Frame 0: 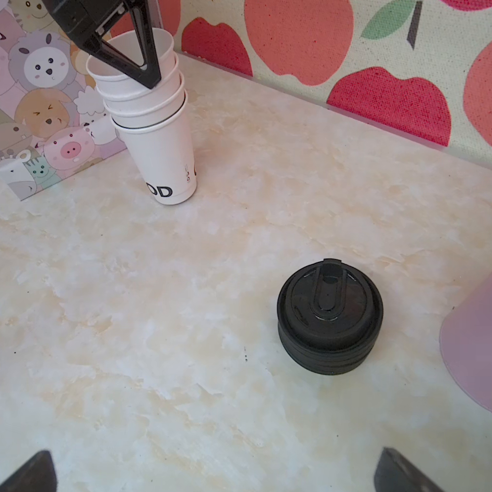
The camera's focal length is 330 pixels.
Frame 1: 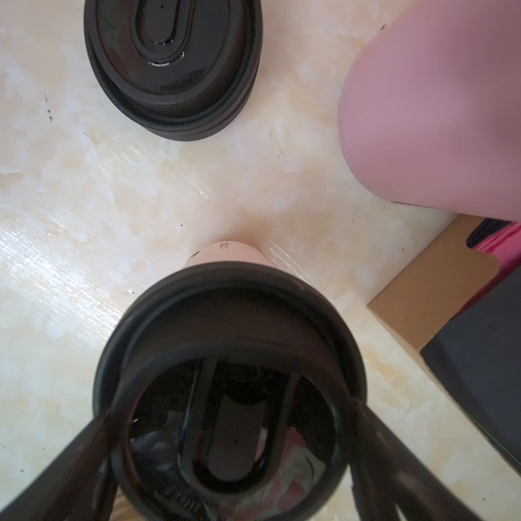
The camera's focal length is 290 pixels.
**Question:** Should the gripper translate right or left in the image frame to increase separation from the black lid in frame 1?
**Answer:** right

